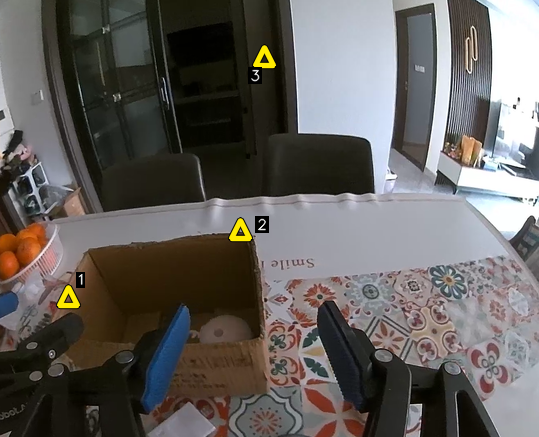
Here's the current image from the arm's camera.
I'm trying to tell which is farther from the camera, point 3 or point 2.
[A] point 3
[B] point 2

A

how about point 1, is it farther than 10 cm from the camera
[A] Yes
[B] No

A

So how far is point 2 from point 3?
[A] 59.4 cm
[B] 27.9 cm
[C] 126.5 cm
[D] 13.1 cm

C

